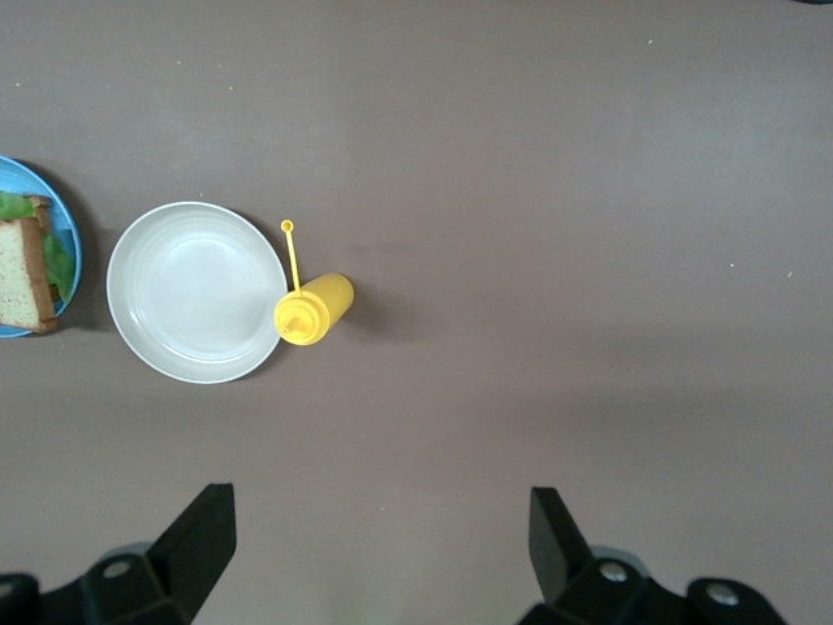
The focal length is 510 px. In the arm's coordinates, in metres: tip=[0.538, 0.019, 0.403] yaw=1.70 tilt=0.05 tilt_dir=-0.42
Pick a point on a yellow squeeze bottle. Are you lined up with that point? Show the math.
Yellow squeeze bottle: pixel (307, 311)
Going straight down, the gripper lands at: (416, 310)
Offset right in the picture ≈ -0.085 m
Offset up in the picture ≈ 0.023 m
Picture right, in the arm's axes = (cos(yaw), sin(yaw)) = (cos(1.70), sin(1.70)) = (-0.129, 0.992)
Picture up, in the arm's axes = (-sin(yaw), cos(yaw)) = (-0.992, -0.129)
Move = offset right × picture right + offset up × picture up = -0.085 × (-0.129, 0.992) + 0.023 × (-0.992, -0.129) = (-0.012, -0.087) m
New position = tip + move = (0.538, 0.019) + (-0.012, -0.087) = (0.526, -0.068) m
Length of the move = √((-0.012)² + (-0.087)²) = 0.088 m
Lined up (within 0.02 m)? 0.088 ≥ 0.02, so no
